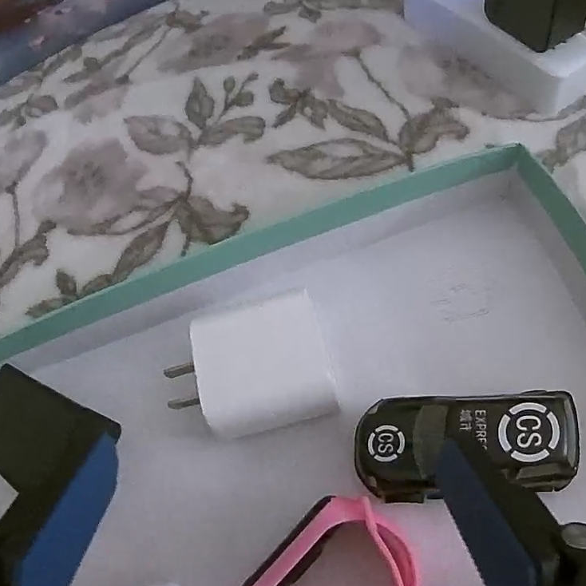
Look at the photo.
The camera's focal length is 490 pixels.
**Suppose someone mistakenly exchanged the positions of the white plug charger at (265, 378) and the white power strip. Would the white plug charger at (265, 378) end up on the right or left of the white power strip from this camera's view?
(A) right
(B) left**
(A) right

**If the white power strip were moved slightly leftward in the frame, would it get farther from the pink watch in the image?
(A) no
(B) yes**
(A) no

**If the camera photo were rotated 360 degrees, which side of the black charger at (41, 425) would the pink watch appear on: left or right?
(A) left
(B) right**
(B) right

**If the photo were cut vertically halfway between the white plug charger at (265, 378) and the black charger at (41, 425), would the white plug charger at (265, 378) be on the left or right piece?
(A) left
(B) right**
(B) right

